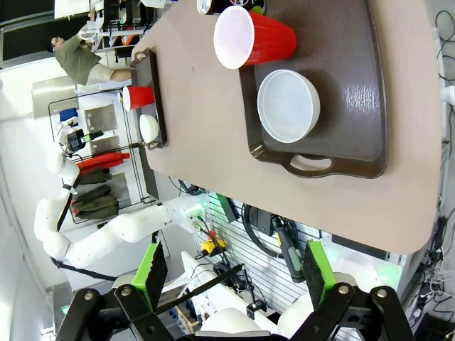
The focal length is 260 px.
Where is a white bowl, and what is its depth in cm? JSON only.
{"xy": [288, 97], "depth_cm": 41.7}
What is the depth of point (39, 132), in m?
3.26
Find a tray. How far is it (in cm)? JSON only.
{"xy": [337, 55], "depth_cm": 33.1}
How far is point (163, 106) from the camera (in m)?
0.89
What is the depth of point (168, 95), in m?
0.84
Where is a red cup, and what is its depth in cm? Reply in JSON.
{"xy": [266, 39], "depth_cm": 32.4}
